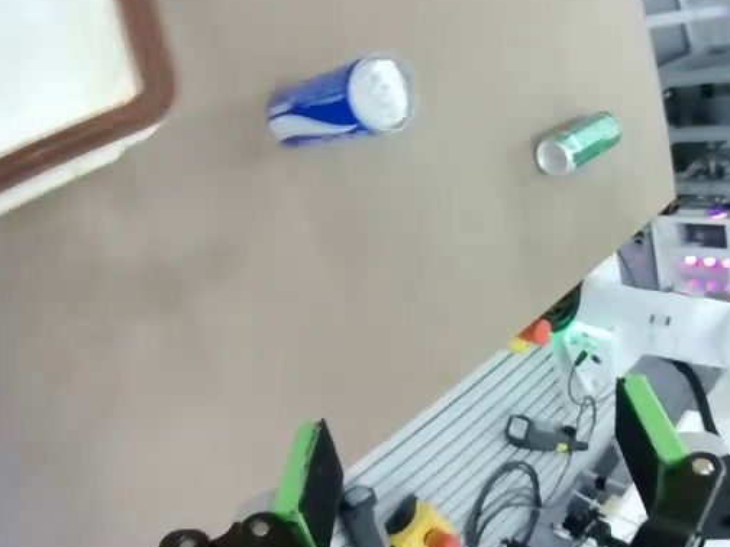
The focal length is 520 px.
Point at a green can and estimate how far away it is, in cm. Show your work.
Position in the image: (578, 143)
Endpoints: (567, 126), (588, 159)
Size in pixels = sqrt((588 - 567)**2 + (159 - 126)**2) = 39 px
Actual size ~ 4.8 cm
Distance = focal length * actual size / size in pixels = 520 * 4.8 / 39 = 64.0 cm
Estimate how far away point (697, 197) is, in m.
2.548
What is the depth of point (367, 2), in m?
0.454
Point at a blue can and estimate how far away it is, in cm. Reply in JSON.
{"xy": [338, 103], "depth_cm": 32.0}
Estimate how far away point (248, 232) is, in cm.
40.2
